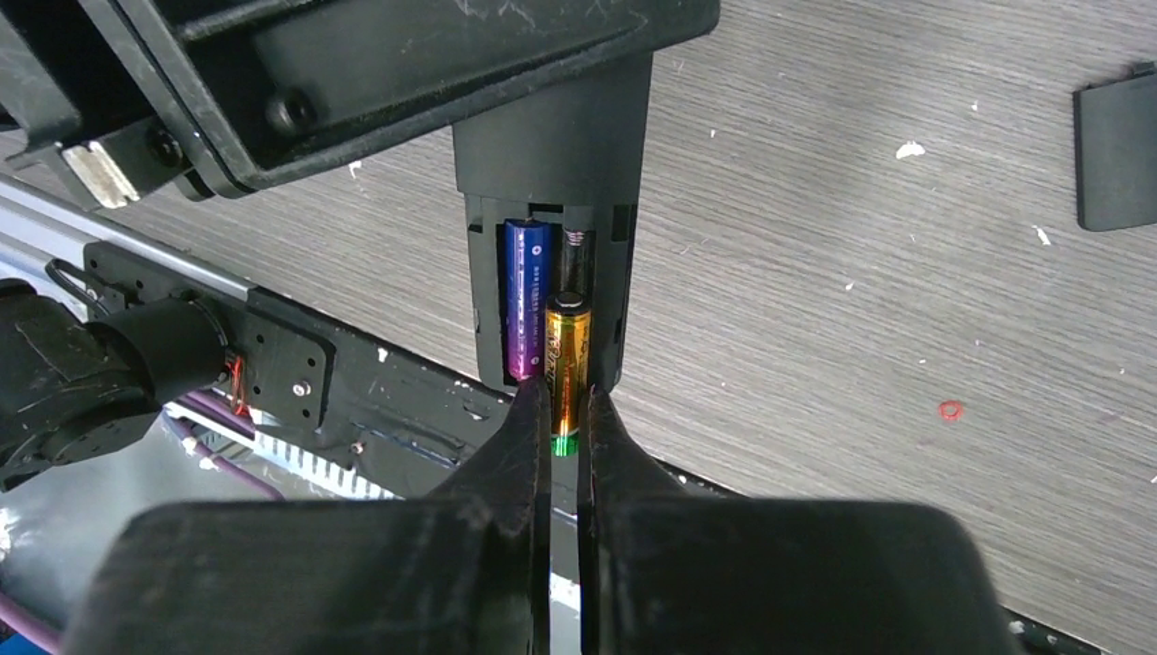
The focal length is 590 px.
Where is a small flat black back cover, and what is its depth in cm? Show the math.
Position in the image: (1118, 150)
Edge pixels: (1114, 81), (1114, 229)
Apparent span = 229 - 81 = 148 px
Physical span ~ 5.6 cm
Depth = focal length * physical span / apparent span = 590 * 5.6 / 148 = 22.3 cm
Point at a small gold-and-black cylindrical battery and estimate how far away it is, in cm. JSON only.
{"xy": [568, 352], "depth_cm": 12.8}
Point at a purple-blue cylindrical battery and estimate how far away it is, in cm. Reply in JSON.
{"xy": [525, 300], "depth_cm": 13.5}
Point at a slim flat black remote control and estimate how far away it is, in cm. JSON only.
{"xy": [551, 150], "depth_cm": 11.4}
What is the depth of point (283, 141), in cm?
9.6
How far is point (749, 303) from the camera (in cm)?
28.9
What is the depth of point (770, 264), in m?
0.28
